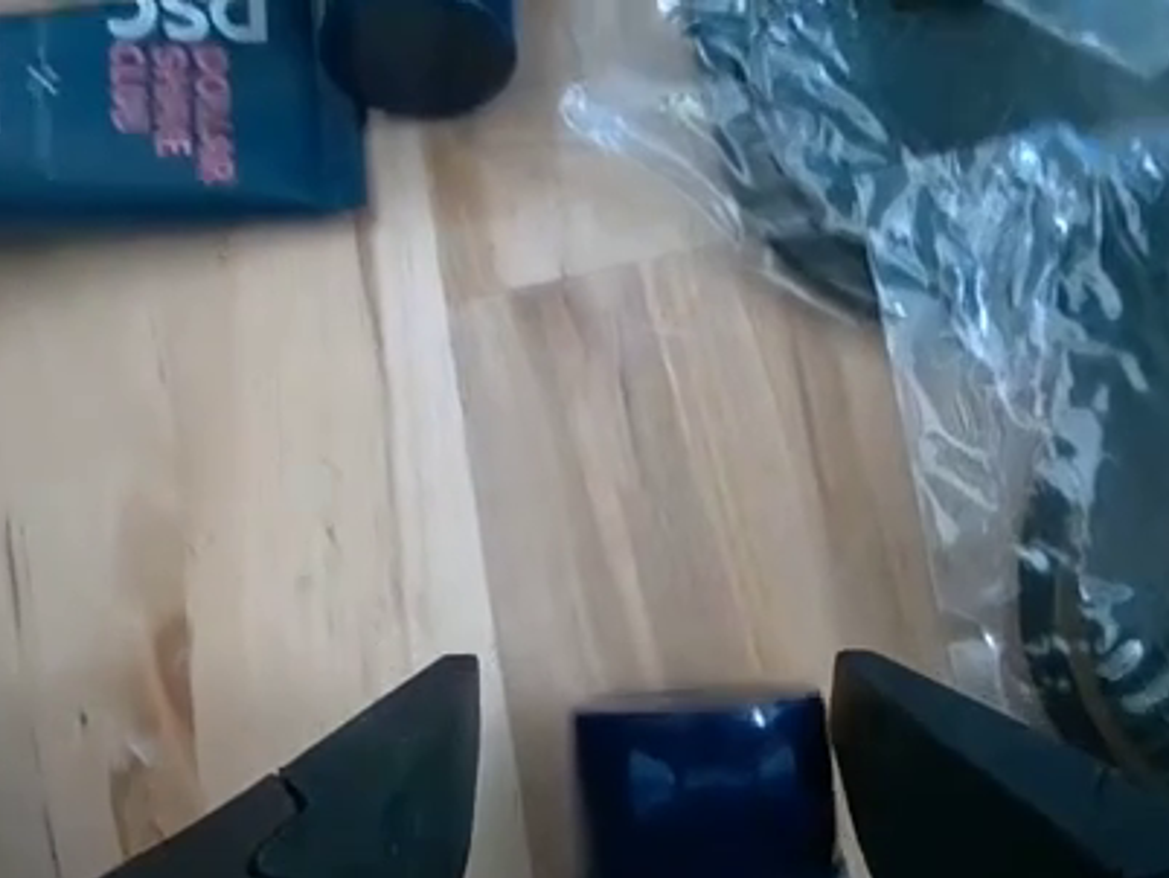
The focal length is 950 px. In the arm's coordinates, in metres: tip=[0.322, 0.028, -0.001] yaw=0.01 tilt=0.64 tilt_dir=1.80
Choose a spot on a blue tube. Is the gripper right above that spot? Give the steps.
Blue tube: pixel (708, 844)
Going straight down, the gripper lands at: (675, 683)
Error right in the picture ≈ 0.004 m
Error up in the picture ≈ -0.016 m
Picture right, in the arm's axes = (cos(yaw), sin(yaw)) = (cos(0.01), sin(0.01)) = (1.000, 0.010)
Picture up, in the arm's axes = (-sin(yaw), cos(yaw)) = (-0.010, 1.000)
Move = error right * picture right + error up * picture up = 0.004 * (1.000, 0.010) + (-0.016) * (-0.010, 1.000) = (0.004, -0.016) m
Goal = tip + move = (0.322, 0.028) + (0.004, -0.016) = (0.326, 0.012) m
Distance to move = sqrt(0.004^2 + (-0.016)^2) = 0.016 m
Lined up (within 0.02 m)? 0.016 < 0.02, so yes
